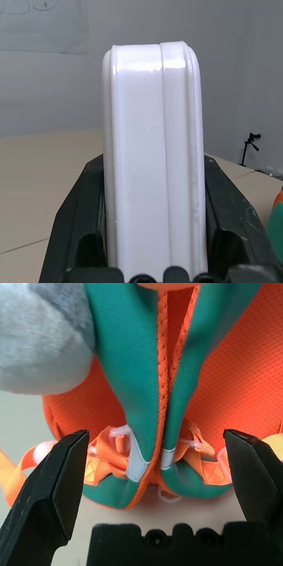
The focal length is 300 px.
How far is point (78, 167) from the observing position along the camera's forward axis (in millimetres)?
699

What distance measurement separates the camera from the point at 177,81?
0.09m

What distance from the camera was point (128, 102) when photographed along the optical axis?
8.5 centimetres

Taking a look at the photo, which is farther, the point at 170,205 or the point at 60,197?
the point at 60,197

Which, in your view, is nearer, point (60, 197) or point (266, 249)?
point (266, 249)

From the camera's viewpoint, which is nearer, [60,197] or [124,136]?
[124,136]

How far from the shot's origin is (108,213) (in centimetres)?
8.4

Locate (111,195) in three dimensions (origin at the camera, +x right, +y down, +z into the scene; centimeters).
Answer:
(-0.9, 1.5, 8.3)

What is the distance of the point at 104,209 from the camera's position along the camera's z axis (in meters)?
0.09

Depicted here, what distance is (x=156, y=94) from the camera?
0.282 feet

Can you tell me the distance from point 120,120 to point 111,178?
0.02 meters

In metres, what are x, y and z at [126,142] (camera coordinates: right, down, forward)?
(-0.004, 0.000, 0.083)

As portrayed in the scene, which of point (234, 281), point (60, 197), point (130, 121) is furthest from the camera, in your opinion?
point (60, 197)

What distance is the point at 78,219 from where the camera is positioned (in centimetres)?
7.9

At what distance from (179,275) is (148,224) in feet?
0.07

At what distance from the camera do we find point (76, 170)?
68.2cm

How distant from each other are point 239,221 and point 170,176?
0.02 m

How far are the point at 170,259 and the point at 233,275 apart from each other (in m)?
0.02

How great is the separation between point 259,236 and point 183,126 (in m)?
0.04

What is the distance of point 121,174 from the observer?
82 millimetres

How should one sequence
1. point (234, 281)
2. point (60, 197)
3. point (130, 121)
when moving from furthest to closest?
point (60, 197) → point (130, 121) → point (234, 281)

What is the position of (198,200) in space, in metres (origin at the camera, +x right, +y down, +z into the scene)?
(0.016, 0.017, 0.083)
